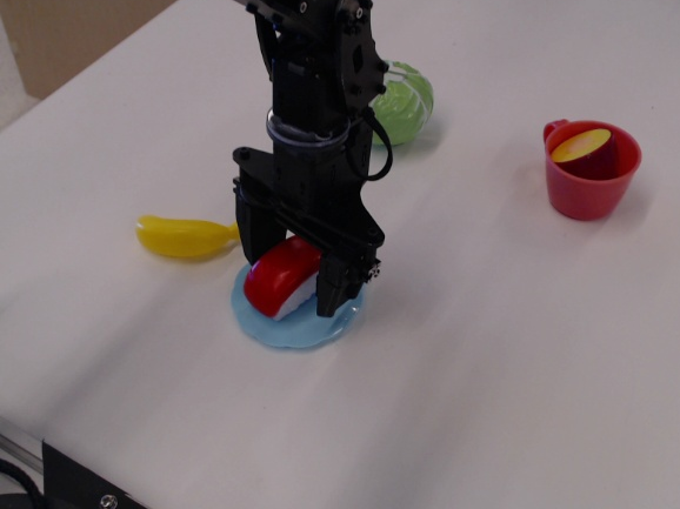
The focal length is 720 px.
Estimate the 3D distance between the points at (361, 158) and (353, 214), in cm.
3.1
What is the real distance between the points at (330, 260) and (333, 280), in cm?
1.2
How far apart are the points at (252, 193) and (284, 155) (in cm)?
5.0
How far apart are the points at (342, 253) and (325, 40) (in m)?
0.112
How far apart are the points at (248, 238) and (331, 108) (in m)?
0.112
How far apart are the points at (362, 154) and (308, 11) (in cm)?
10.8
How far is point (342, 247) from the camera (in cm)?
36.2
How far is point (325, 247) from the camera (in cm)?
37.4
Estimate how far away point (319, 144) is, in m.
0.328
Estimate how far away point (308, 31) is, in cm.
28.0
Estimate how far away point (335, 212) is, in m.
0.362
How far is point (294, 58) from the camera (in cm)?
31.6
